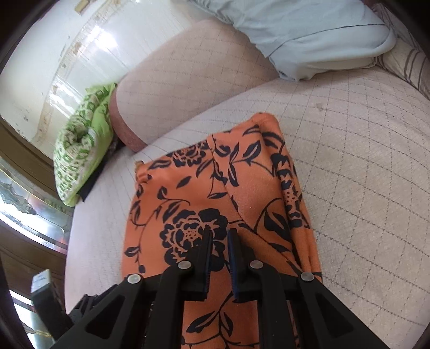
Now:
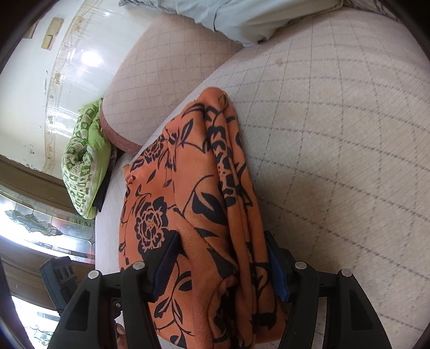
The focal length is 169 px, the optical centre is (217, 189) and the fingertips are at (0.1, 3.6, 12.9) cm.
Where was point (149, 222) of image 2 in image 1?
[190, 232]
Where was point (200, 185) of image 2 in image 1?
[271, 206]
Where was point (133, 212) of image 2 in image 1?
[157, 217]
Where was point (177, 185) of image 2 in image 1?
[242, 201]
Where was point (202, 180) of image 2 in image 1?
[273, 201]
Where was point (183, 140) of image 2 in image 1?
[249, 158]
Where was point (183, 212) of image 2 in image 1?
[254, 228]
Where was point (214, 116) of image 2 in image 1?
[280, 145]
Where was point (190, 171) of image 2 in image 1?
[261, 191]
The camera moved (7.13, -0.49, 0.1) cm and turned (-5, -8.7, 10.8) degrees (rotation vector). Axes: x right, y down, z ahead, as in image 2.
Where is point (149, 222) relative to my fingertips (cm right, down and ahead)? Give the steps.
Same point in image 1: (190, 232)
Lens distortion: small
With the camera's turn undone = (190, 232) rotated by (5, 8.7, -10.8) degrees = (223, 218)
Shift in x = 223 - 149 = 74 px
Pixels from centre = 223 - 217 = 6 px
Depth = (focal length × move right - pixels from centre × move ahead) / shift = (169 × 7.13 - 6 × 0.1) / 74 = (1204.97 - 0.6) / 74 = 1204.37 / 74 = 16.3 cm
Right of the camera ≈ -7.0 cm
Down from the camera ≈ 3.5 cm
From the fingertips = (right, down, depth) - fingertips = (-7.0, 3.5, 16.3) - (0.1, 3.6, 12.9) = (-7.1, -0.1, 3.4) cm
Between the fingers? no
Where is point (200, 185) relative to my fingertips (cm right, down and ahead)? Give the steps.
Same point in image 1: (271, 206)
Lens distortion: small
With the camera's turn undone = (271, 206) rotated by (5, 8.7, -10.8) degrees = (302, 178)
Shift in x = 302 - 200 = 102 px
Pixels from centre = 302 - 217 = 85 px
Depth = (focal length × move right - pixels from centre × move ahead) / shift = (169 × 7.13 - 85 × 0.1) / 102 = (1204.97 - 8.5) / 102 = 1196.47 / 102 = 11.7 cm
Right of the camera = (x - centre x) × depth / focal length = (200 - 217) × 11.7 / 169 = -1.2 cm
Down from the camera = (y - centre y) × depth / focal length = (185 - 189) × 11.7 / 169 = -0.3 cm
From the fingertips = (right, down, depth) - fingertips = (-1.2, -0.3, 11.7) - (0.1, 3.6, 12.9) = (-1.3, -3.9, -1.2) cm
Between the fingers? no
